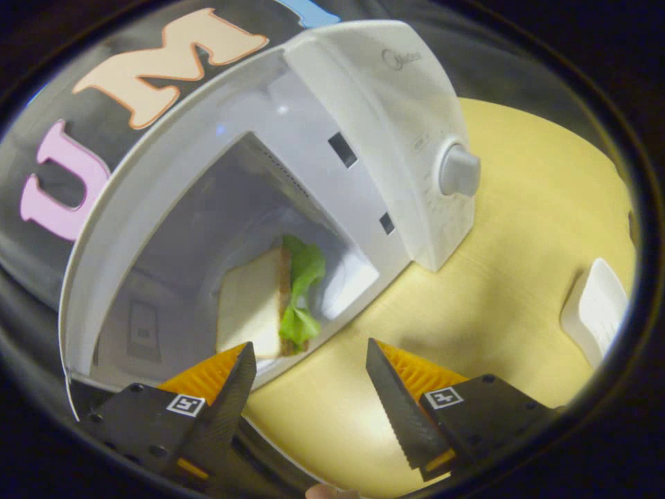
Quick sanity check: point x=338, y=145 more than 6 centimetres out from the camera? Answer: Yes
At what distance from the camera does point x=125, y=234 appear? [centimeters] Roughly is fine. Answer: 7 centimetres
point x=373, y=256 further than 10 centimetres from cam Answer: Yes
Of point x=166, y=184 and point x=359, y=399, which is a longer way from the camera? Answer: Point x=359, y=399
